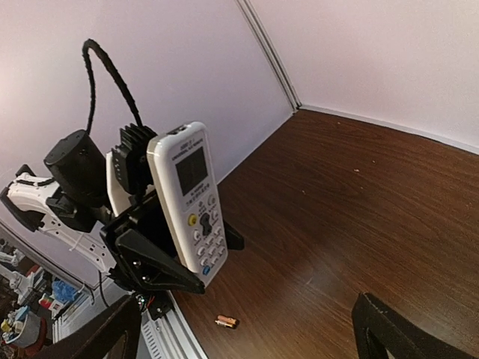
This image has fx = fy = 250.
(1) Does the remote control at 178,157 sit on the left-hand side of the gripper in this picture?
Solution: Yes.
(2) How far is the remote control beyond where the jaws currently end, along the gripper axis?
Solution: 2.8 inches.
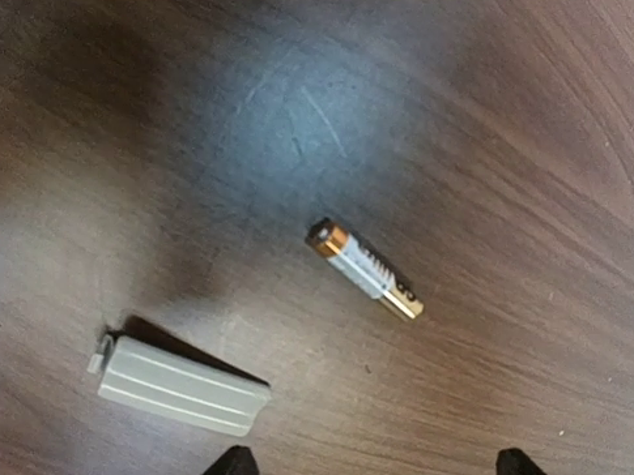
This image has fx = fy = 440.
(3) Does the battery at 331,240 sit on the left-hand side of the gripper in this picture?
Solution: Yes.
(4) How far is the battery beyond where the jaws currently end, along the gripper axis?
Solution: 2.1 inches.
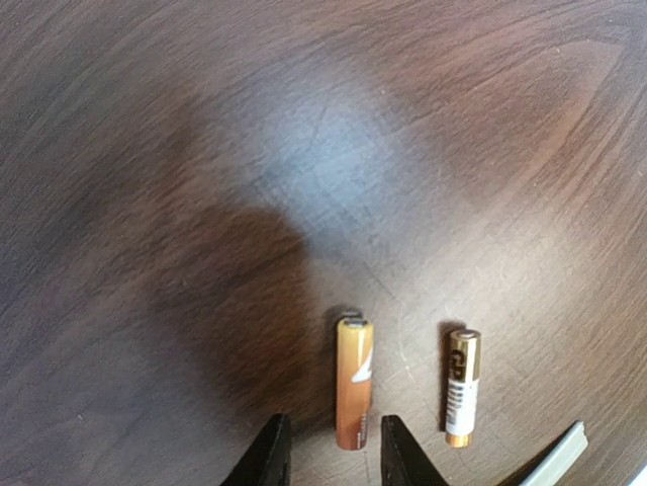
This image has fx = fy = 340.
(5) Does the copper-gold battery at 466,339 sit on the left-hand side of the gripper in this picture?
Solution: No.
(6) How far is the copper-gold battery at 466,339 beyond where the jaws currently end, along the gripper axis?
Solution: 0.7 inches.
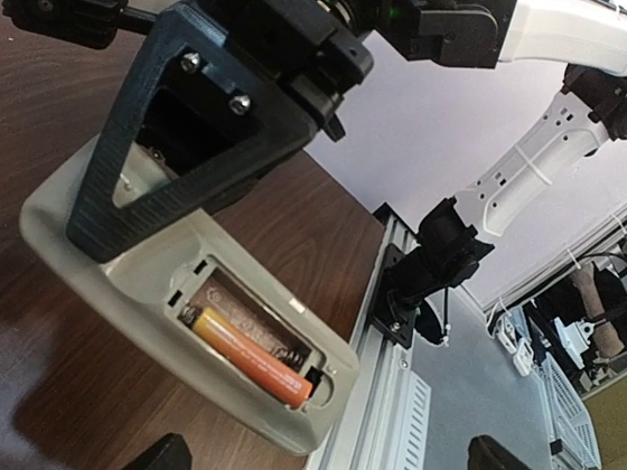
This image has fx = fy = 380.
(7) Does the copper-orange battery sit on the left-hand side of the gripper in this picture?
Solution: Yes.
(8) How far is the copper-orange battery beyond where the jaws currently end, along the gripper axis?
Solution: 1.1 inches.
